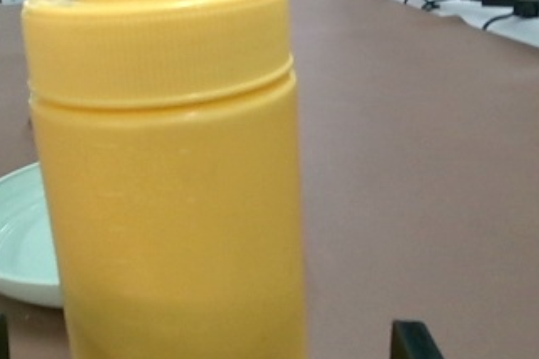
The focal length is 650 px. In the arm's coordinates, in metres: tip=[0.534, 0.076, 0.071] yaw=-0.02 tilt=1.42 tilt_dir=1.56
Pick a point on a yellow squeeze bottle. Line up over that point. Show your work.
Yellow squeeze bottle: pixel (165, 86)
Spot straight below the gripper: (206, 334)
Gap right in the image ≈ -0.002 m
Gap up in the image ≈ -0.019 m, ignoring height (the point only appears above the landing spot because of the viewpoint)
Image right, in the arm's axes = (cos(yaw), sin(yaw)) = (cos(-0.02), sin(-0.02)) = (1.000, -0.020)
Image up, in the arm's axes = (-sin(yaw), cos(yaw)) = (0.020, 1.000)
Move = gap right × image right + gap up × image up = -0.002 × (1.000, -0.020) + (-0.019) × (0.020, 1.000) = (-0.002, -0.019) m
Target = tip + move = (0.534, 0.076) + (-0.002, -0.019) = (0.532, 0.057) m
Distance to move = √((-0.002)² + (-0.019)²) = 0.019 m
Lined up to begin with (within 0.02 m)? 0.019 < 0.02, so yes
